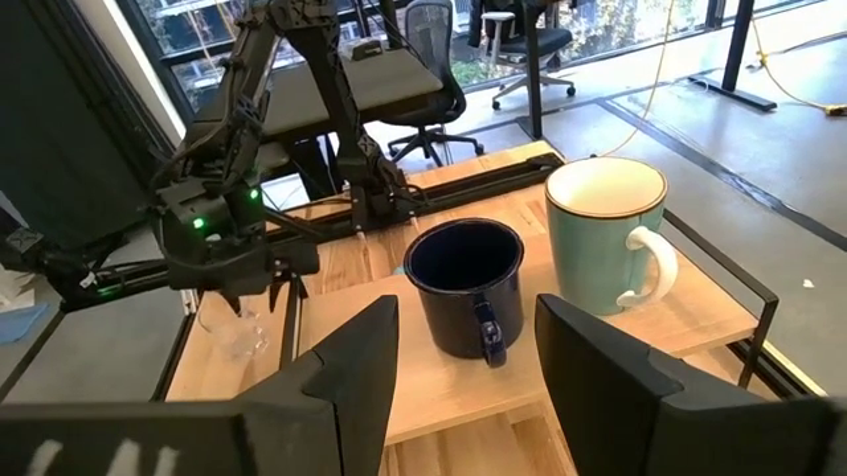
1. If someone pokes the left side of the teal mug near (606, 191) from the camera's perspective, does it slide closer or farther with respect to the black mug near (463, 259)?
Farther.
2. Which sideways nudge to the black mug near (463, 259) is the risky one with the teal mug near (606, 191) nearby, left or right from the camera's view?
Right.
